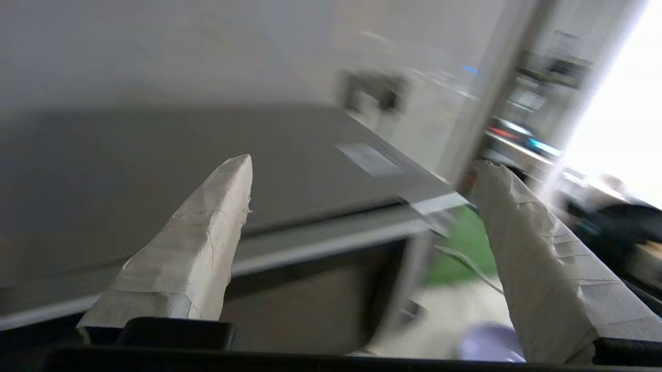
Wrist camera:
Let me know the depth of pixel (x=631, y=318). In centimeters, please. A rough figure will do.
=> 7 centimeters
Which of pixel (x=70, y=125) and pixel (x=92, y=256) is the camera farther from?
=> pixel (x=70, y=125)
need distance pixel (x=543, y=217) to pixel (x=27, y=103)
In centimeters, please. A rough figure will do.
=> 64 centimeters
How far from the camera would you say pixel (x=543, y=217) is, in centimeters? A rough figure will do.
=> 10 centimeters
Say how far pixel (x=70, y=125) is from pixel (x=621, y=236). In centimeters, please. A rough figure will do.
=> 134 centimeters
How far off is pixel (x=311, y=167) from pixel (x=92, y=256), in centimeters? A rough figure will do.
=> 27 centimeters
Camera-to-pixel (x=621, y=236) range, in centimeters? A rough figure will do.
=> 97 centimeters
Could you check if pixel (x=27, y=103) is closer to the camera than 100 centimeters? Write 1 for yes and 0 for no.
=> 1
